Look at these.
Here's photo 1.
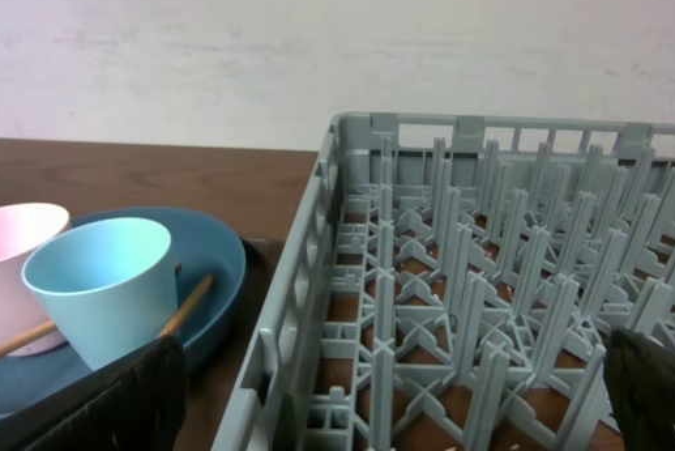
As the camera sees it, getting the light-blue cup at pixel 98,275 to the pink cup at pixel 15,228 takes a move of 67 millimeters left, 31 millimeters up and 11 millimeters forward.
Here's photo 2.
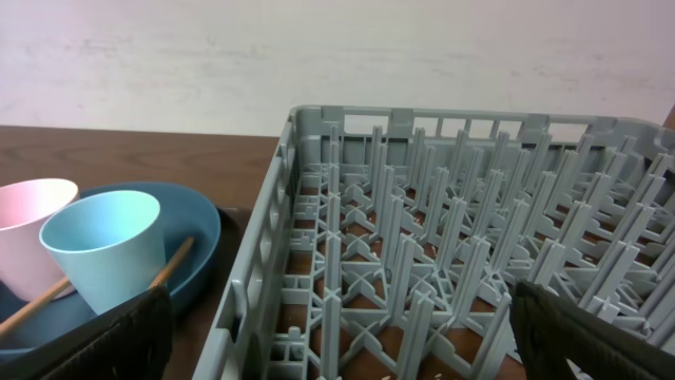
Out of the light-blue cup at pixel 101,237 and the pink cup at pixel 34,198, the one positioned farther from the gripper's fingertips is the pink cup.
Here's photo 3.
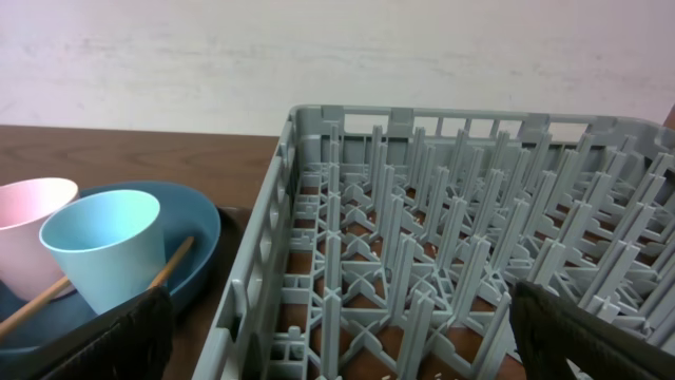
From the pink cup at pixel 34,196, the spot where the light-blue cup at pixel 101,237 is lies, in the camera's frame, 66 millimeters right, 33 millimeters down and 11 millimeters back.
